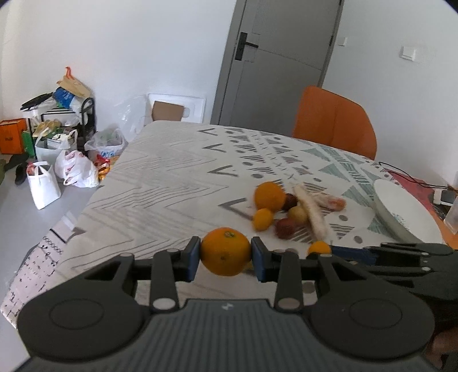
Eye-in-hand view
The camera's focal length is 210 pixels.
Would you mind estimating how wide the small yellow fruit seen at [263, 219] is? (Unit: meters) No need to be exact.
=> About 0.03 meters
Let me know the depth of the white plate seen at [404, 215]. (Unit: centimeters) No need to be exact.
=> About 34 centimeters
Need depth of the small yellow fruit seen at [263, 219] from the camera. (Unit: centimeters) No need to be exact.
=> About 24 centimeters
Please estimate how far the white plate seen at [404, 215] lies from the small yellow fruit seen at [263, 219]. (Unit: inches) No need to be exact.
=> About 14 inches
